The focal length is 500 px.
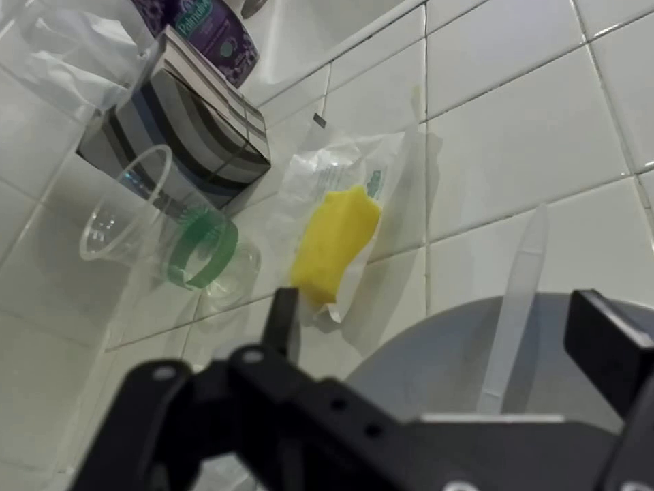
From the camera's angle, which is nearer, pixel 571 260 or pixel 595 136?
pixel 571 260

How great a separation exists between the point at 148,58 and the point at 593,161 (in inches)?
14.66

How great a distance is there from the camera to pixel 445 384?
23.8 cm

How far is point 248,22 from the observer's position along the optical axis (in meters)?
0.810

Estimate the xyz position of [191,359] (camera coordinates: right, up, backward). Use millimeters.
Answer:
(-109, -92, -406)

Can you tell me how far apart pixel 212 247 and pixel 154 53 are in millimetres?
180

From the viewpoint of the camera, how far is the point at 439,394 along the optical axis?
0.238 m

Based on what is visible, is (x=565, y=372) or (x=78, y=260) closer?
(x=565, y=372)

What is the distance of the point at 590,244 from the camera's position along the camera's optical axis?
0.235m

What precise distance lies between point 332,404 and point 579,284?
0.181 m

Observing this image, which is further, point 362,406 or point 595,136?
point 595,136

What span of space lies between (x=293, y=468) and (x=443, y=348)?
154mm

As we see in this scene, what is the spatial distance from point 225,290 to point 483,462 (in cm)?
36.2

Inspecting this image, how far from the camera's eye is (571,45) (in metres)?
0.312

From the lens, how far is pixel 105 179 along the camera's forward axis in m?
0.555

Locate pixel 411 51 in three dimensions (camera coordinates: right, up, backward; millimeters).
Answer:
(74, 170, -435)

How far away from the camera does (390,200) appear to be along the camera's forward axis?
347mm

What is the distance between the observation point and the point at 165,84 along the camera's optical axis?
41.4 centimetres

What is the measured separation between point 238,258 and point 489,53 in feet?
0.847

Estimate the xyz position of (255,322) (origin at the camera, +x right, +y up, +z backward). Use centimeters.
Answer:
(-5.4, -5.8, -37.5)

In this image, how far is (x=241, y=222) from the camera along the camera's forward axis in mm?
465

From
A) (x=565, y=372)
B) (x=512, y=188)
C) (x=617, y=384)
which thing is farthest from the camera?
(x=512, y=188)

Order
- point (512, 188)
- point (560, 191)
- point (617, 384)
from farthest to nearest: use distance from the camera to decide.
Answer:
point (512, 188), point (560, 191), point (617, 384)
